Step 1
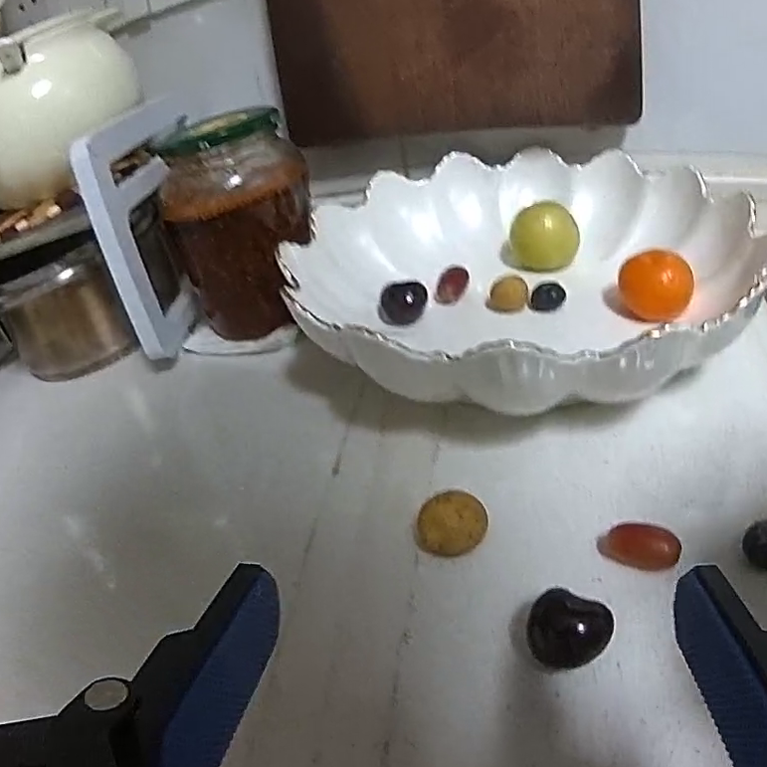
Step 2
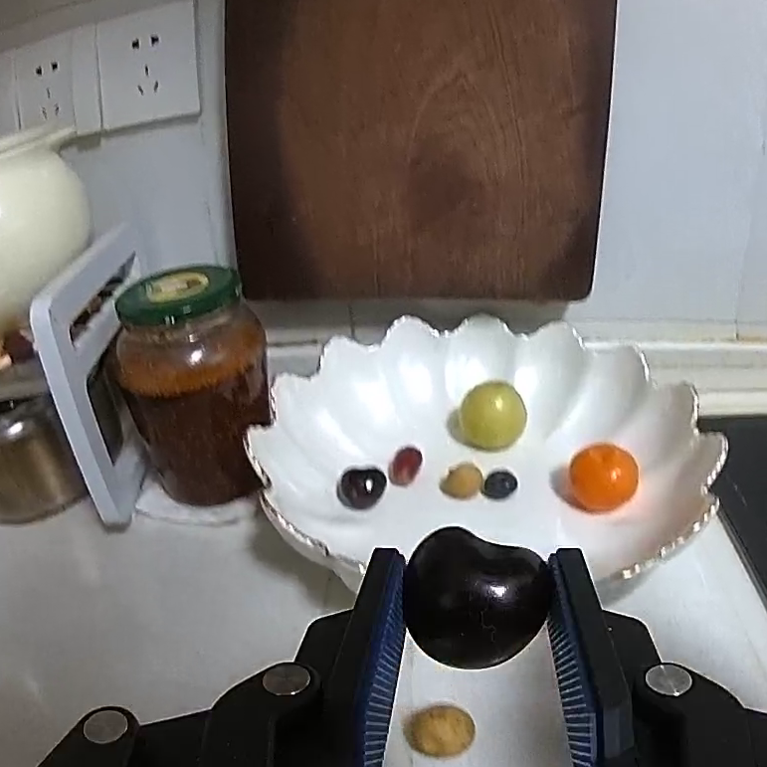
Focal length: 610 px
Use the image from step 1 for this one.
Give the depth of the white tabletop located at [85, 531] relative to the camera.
about 273 millimeters

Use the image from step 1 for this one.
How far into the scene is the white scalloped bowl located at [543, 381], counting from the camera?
about 246 millimeters

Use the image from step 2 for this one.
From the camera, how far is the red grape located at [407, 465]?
about 401 millimeters

